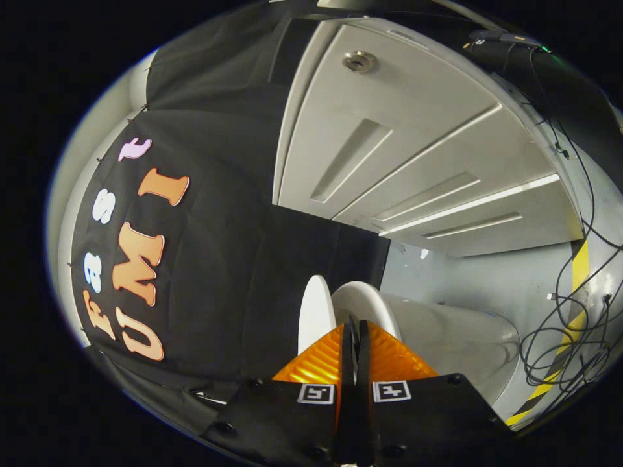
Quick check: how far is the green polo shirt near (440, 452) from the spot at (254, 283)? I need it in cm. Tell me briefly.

I'd need a view that shows the green polo shirt, and this one doesn't.

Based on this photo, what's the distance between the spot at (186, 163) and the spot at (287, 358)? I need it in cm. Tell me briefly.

I get 129.2 cm.

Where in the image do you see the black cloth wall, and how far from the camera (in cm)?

(219, 272), 92.6 cm

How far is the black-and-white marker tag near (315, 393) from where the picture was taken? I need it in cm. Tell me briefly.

Depth: 6.1 cm.

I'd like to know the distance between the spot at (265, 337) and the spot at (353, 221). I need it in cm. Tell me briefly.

Looks like 89.4 cm.

